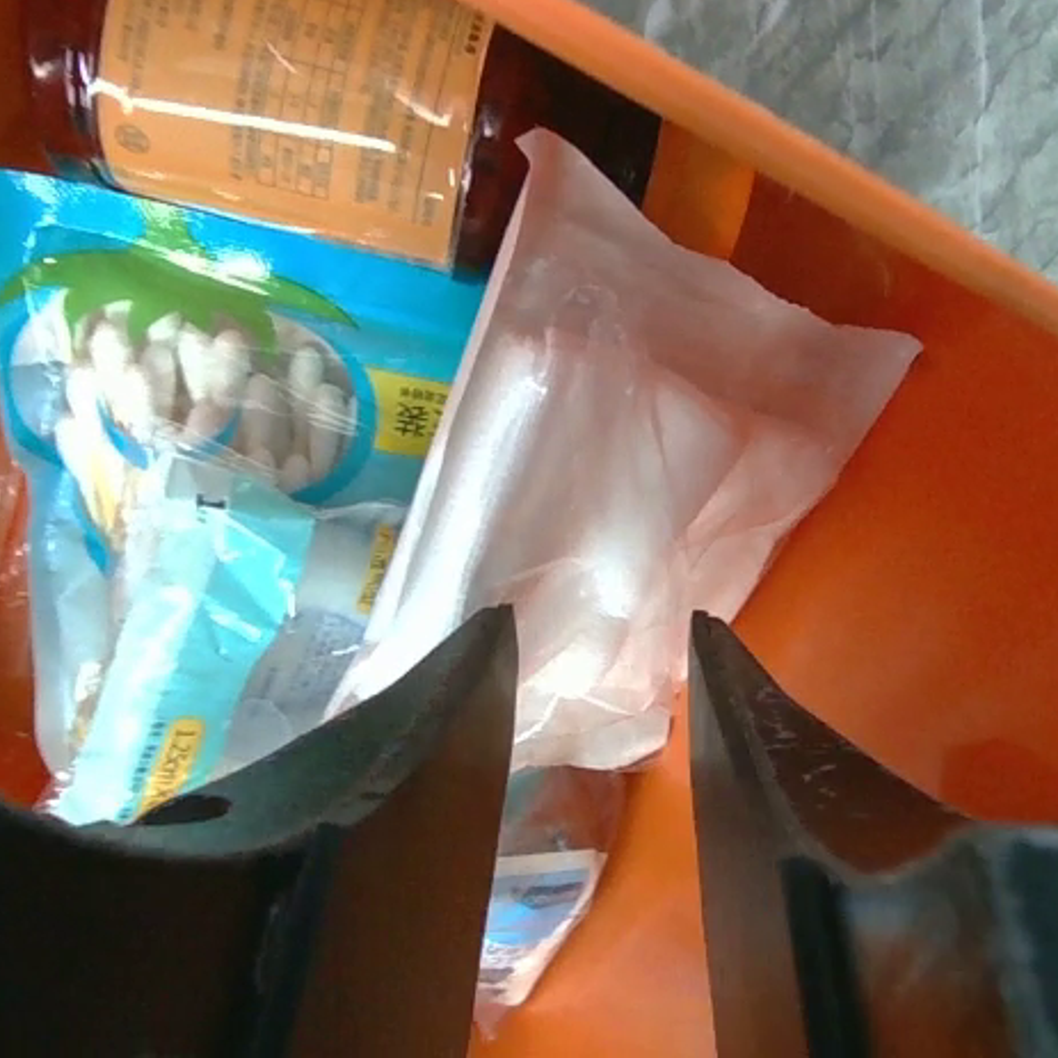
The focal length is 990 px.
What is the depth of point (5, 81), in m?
0.139
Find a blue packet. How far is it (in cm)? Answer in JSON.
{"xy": [202, 396], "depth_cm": 15.0}
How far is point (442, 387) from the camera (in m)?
0.164
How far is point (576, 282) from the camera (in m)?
0.131
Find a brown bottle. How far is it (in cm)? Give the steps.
Pixel: (293, 74)
Endpoints: (26, 20), (647, 172)
Span in the image = sqrt((647 - 26)^2 + (172 - 20)^2) = 639 px
Actual span ≈ 8.6 cm
Depth = focal length * actual span / span in the image = 990 * 8.6 / 639 = 13.3 cm
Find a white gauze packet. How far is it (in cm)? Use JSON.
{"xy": [611, 487], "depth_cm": 14.7}
